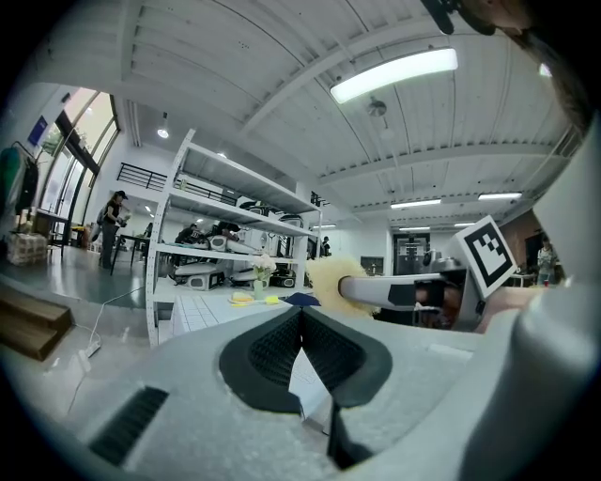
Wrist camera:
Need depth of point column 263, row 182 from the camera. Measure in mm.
1499

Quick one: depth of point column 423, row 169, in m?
2.153

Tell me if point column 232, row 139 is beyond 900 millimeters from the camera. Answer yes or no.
Yes.

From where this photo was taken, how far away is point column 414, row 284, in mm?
99

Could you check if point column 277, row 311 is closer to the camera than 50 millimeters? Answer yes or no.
No.

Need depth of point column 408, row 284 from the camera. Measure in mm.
102

